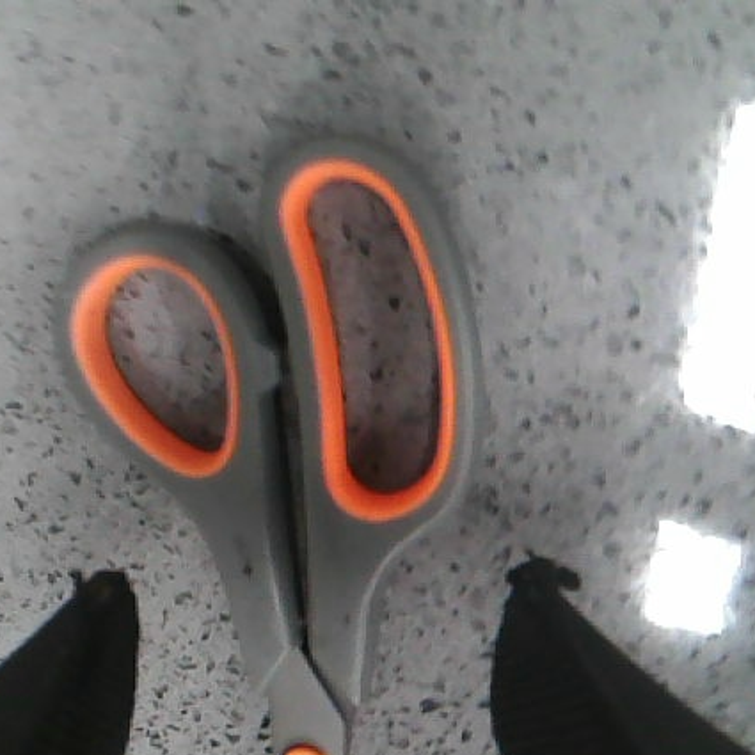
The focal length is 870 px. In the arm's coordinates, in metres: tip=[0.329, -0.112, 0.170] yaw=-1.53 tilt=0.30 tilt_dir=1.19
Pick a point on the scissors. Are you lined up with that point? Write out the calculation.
Scissors: at (304, 549)
Spot straight below the gripper: (381, 518)
Offset right in the image: about -0.015 m
Offset up in the image: about -0.010 m
Image right, in the arm's axes = (cos(yaw), sin(yaw)) = (cos(-1.53), sin(-1.53)) = (0.041, -0.999)
Image up, in the arm's axes = (-sin(yaw), cos(yaw)) = (0.999, 0.041)
Move = offset right * image right + offset up * image up = -0.015 * (0.041, -0.999) + (-0.010) * (0.999, 0.041) = (-0.011, 0.015) m
Goal = tip + move = (0.329, -0.112) + (-0.011, 0.015) = (0.318, -0.097) m
Length of the move = sqrt((-0.011)^2 + 0.015^2) = 0.019 m
Lined up (within 0.02 m)? 0.019 < 0.02, so yes
